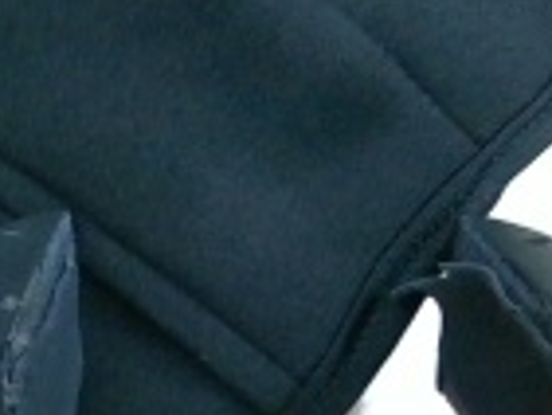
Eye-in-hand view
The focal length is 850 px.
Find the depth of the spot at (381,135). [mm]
Maybe 113 mm.
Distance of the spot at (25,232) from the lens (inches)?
The spot at (25,232) sits about 3.6 in away.
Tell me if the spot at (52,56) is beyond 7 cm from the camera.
Yep
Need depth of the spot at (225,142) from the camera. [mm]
Around 114 mm.
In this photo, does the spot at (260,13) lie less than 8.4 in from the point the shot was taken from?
Yep
